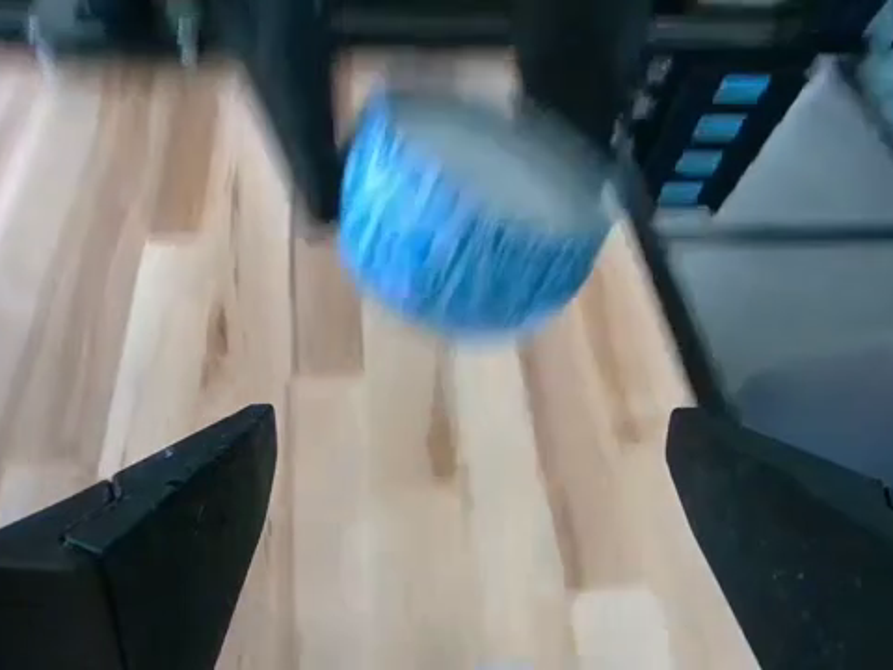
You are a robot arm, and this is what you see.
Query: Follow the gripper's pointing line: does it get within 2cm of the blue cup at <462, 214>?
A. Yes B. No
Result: B
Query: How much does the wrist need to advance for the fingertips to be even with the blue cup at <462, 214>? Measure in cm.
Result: 1.2cm
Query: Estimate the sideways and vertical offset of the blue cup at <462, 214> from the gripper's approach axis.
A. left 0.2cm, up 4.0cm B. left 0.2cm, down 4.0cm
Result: A
